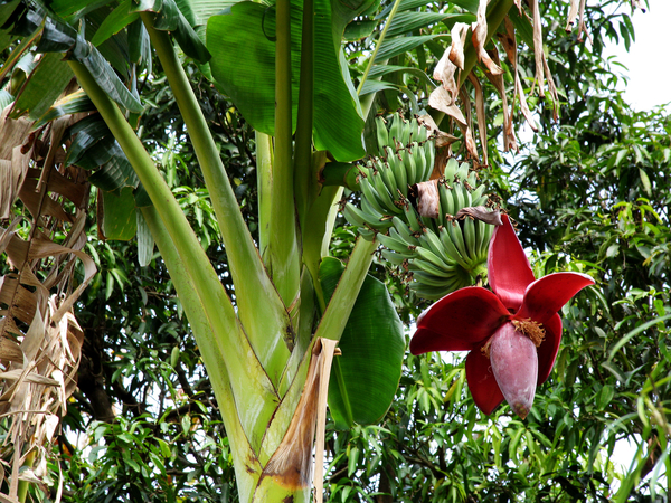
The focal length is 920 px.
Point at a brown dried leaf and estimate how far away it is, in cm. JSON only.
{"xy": [302, 426], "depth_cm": 228.3}
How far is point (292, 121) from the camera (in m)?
2.696
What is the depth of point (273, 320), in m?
2.545
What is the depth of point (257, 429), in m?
2.432
